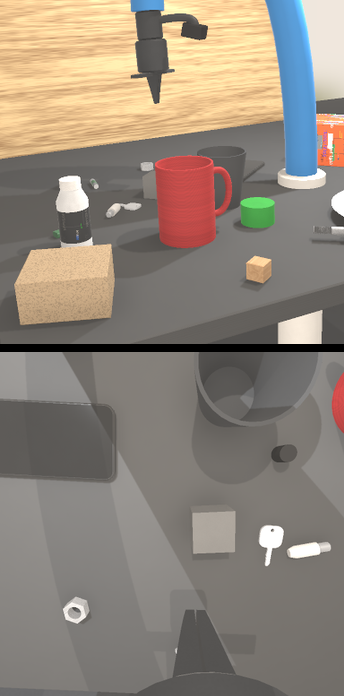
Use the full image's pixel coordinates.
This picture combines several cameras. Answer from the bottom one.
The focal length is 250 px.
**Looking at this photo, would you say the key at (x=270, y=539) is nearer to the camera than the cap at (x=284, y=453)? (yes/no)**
No

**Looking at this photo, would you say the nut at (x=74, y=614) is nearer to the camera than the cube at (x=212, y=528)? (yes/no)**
No

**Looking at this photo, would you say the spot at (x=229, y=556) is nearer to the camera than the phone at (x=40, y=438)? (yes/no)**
No

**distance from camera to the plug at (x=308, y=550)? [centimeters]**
It's about 28.1cm away.

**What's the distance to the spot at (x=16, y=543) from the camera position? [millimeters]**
The spot at (x=16, y=543) sits about 295mm away.

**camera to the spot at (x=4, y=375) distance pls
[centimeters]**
Roughly 25.2cm from the viewpoint.

